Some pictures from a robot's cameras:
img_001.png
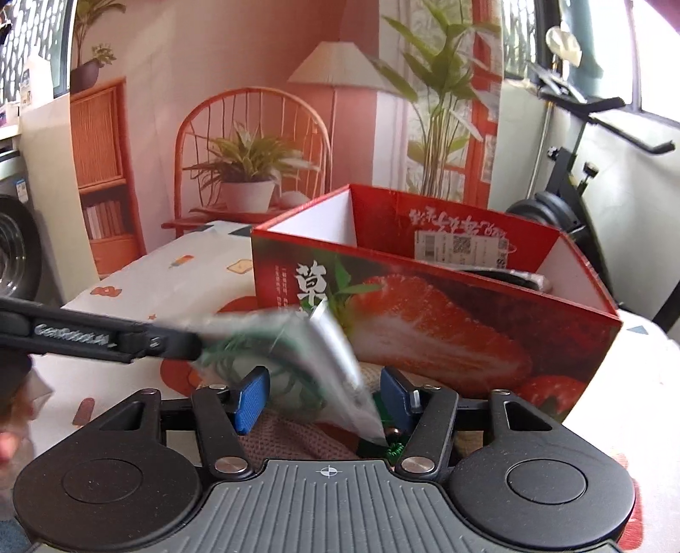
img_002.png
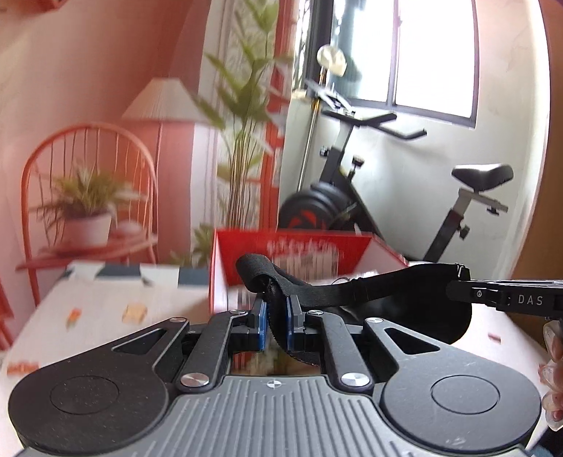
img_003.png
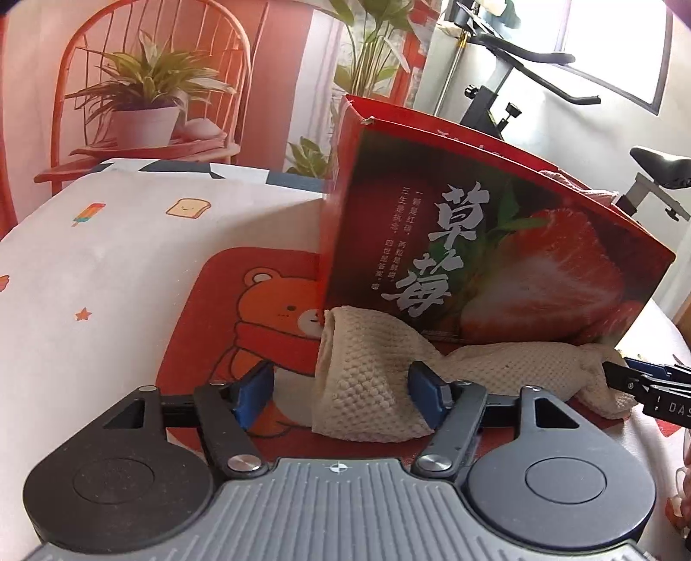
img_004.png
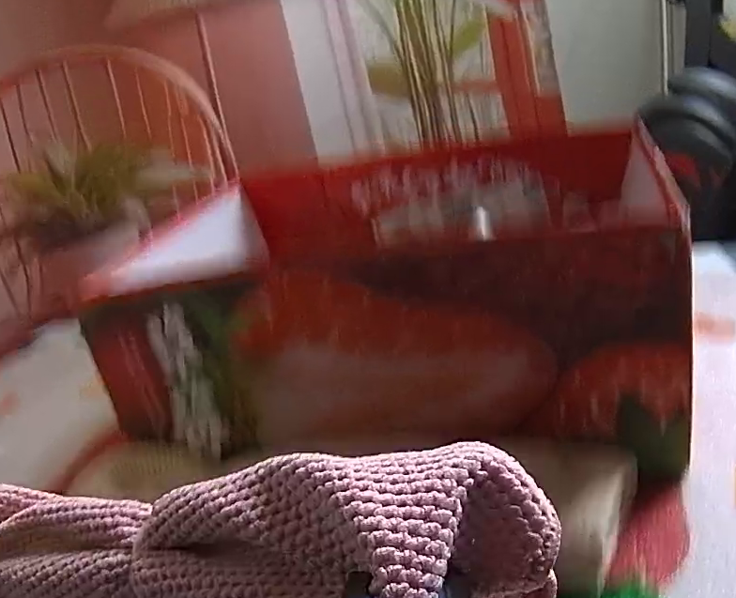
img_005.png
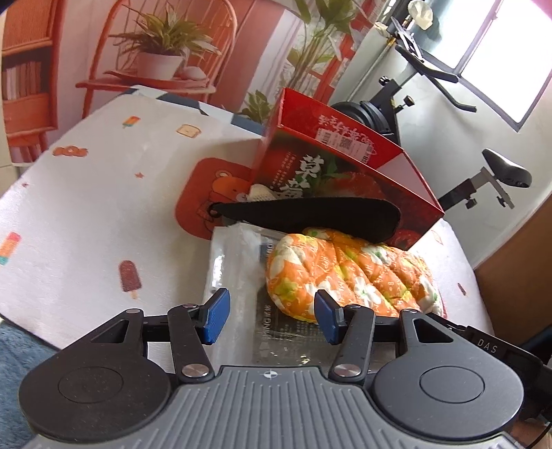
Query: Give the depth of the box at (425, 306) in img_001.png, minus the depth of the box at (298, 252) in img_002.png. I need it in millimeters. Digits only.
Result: -282
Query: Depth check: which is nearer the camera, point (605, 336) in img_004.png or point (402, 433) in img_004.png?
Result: point (605, 336) in img_004.png
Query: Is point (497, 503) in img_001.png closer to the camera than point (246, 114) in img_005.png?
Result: Yes
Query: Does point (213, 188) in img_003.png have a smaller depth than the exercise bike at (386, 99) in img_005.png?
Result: Yes
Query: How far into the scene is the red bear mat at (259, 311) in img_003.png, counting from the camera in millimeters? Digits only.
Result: 207
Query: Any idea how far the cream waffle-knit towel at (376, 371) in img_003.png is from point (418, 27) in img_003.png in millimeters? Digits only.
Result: 931
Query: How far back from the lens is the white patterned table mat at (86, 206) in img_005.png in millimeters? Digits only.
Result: 259
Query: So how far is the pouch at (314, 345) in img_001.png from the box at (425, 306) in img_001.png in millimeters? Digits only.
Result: 94
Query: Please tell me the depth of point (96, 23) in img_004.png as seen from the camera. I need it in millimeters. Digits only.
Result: 816
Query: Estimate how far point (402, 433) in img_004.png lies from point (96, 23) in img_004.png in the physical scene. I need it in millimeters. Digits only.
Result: 746
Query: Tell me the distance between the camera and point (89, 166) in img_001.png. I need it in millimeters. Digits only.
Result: 657
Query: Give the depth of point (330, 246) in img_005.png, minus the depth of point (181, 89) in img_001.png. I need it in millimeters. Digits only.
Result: -364
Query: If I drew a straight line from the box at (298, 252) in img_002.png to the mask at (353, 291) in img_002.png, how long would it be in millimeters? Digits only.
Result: 295
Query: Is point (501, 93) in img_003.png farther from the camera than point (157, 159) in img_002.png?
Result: Yes
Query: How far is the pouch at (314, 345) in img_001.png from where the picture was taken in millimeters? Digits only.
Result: 163
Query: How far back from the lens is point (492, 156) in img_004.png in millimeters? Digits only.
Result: 489
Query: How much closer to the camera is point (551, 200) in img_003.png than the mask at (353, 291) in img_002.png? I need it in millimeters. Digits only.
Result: 56
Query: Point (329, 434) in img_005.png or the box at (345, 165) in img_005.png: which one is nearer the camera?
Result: point (329, 434) in img_005.png
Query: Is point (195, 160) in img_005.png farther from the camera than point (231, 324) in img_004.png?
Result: Yes
